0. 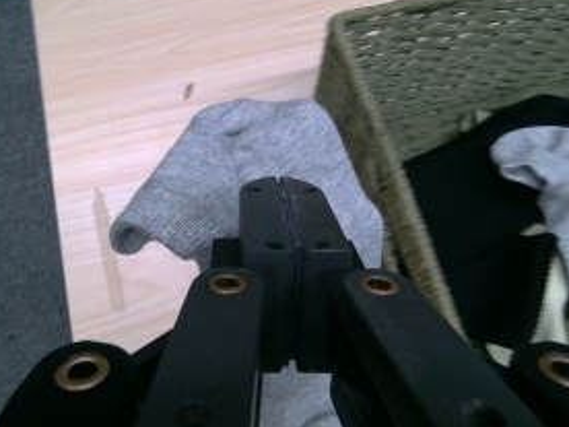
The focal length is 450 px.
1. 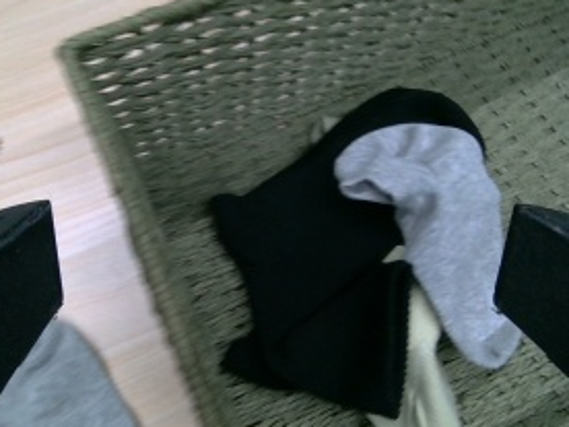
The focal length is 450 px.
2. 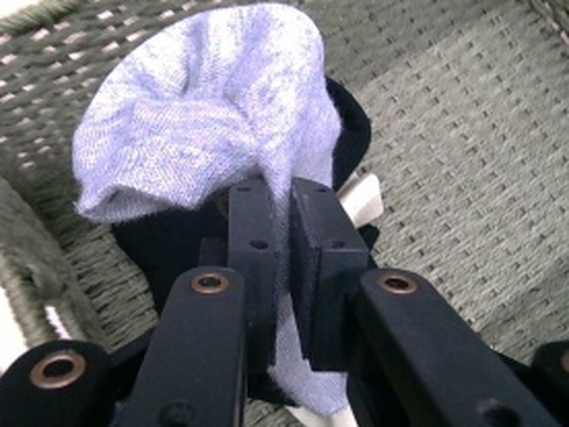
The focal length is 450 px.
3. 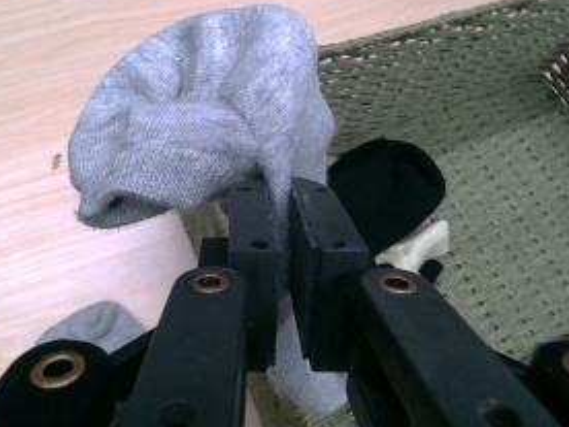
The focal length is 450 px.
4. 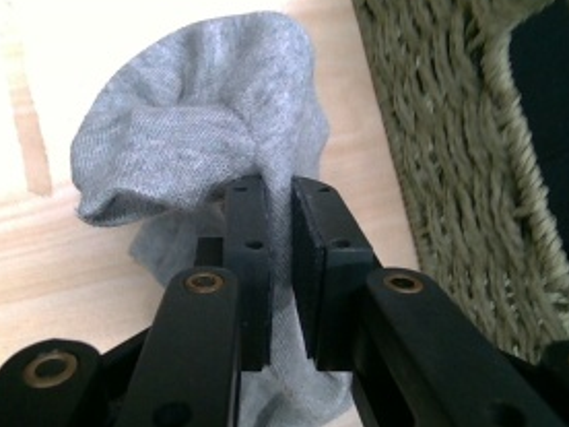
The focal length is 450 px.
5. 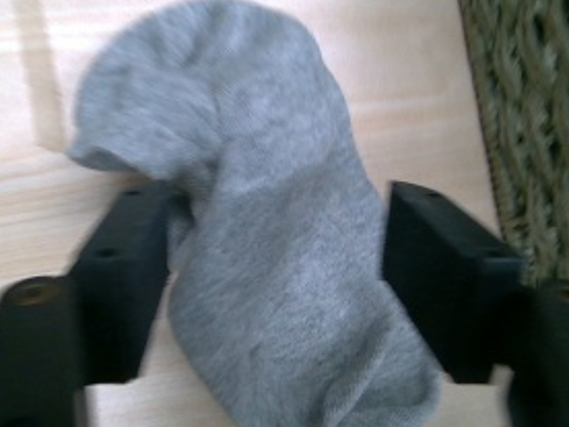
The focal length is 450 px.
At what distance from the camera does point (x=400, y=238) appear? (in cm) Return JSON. {"estimate_cm": 10.0}
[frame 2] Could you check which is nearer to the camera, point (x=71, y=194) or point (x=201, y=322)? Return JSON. {"estimate": "point (x=201, y=322)"}
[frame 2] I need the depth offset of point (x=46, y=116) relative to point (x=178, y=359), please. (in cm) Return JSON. {"estimate_cm": 14.9}
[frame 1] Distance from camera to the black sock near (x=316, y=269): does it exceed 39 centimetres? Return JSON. {"estimate": false}
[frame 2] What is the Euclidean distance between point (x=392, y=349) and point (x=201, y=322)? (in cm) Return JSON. {"estimate_cm": 2.8}
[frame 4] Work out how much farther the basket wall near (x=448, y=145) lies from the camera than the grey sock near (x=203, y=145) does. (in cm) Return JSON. {"estimate_cm": 6.7}
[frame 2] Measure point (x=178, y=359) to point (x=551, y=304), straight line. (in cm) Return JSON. {"estimate_cm": 28.9}
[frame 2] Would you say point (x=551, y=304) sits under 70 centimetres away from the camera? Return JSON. {"estimate": true}
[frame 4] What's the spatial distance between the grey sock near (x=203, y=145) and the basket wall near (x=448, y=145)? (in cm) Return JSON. {"estimate_cm": 10.6}
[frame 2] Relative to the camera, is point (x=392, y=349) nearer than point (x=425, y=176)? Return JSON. {"estimate": true}
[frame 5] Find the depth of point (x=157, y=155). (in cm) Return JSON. {"estimate_cm": 12.5}
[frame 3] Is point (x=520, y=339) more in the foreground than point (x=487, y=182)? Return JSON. {"estimate": true}
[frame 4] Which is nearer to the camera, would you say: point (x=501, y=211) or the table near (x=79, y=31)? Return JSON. {"estimate": "point (x=501, y=211)"}
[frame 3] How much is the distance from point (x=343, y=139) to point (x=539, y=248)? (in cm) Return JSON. {"estimate_cm": 18.1}
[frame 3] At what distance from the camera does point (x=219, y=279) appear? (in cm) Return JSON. {"estimate_cm": 7.7}
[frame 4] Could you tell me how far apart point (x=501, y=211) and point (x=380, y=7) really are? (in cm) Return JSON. {"estimate_cm": 10.2}
